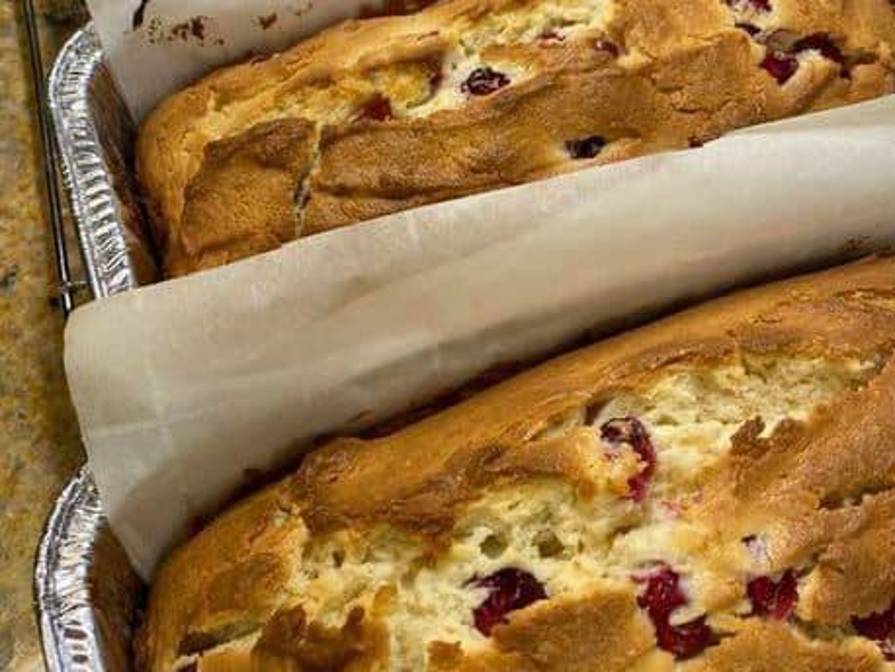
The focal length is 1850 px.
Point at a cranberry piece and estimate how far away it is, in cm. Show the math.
Pixel: (665, 606)
Opposite edges: (647, 571), (696, 655)
Apparent size = √((696 - 647)² + (655 - 571)²) = 97 px
True size ≈ 1.7 cm
Distance from the camera = focal length · true size / apparent size = 1850 · 1.7 / 97 = 32.4 cm
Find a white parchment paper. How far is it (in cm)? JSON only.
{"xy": [489, 294], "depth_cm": 37.3}
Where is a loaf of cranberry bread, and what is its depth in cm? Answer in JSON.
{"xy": [524, 86], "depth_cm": 39.8}
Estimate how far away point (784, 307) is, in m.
0.365
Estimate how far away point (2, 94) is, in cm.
49.2
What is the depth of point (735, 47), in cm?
40.5
